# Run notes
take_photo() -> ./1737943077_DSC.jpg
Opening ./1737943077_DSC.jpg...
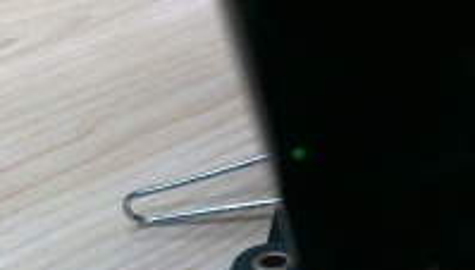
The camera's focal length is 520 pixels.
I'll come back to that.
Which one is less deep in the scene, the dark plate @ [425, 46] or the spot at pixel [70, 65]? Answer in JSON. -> {"answer": "dark plate @ [425, 46]"}
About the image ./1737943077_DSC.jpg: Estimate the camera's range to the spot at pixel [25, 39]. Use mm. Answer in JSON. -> {"answer_mm": 274}
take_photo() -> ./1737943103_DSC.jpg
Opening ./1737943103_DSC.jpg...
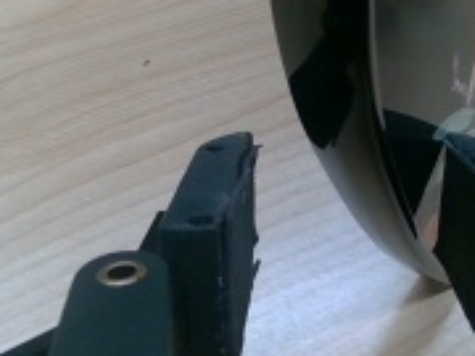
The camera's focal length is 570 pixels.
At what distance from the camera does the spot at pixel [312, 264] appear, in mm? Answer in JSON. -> {"answer_mm": 163}
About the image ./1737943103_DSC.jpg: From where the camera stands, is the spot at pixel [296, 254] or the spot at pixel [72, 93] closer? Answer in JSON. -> {"answer": "spot at pixel [296, 254]"}
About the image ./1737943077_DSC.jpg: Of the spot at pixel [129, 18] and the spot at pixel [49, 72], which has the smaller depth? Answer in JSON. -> {"answer": "spot at pixel [49, 72]"}
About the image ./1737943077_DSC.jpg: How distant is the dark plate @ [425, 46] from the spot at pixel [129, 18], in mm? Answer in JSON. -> {"answer_mm": 262}
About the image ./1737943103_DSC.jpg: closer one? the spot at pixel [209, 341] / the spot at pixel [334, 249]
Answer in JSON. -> {"answer": "spot at pixel [209, 341]"}
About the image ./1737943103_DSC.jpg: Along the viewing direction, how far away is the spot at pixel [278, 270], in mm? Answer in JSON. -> {"answer_mm": 163}
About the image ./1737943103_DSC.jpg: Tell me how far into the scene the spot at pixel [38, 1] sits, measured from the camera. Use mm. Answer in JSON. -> {"answer_mm": 250}
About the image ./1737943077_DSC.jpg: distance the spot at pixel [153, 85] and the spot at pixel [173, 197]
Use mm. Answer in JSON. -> {"answer_mm": 71}
